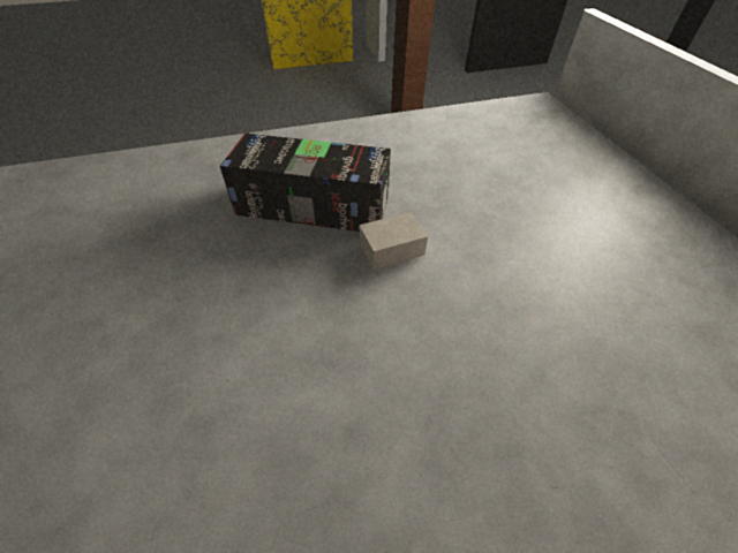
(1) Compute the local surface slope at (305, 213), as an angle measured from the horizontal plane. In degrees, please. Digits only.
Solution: 90
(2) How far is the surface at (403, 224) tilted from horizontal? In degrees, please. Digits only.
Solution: 0
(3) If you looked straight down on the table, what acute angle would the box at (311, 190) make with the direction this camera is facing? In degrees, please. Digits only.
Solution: 80
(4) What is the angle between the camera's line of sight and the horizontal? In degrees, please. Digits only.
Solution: 49
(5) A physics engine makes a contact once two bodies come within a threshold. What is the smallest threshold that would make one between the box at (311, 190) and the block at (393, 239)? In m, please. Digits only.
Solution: 0.008
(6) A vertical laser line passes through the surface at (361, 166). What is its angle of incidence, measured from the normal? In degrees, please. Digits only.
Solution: 0
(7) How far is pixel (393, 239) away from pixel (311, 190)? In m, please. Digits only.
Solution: 0.127
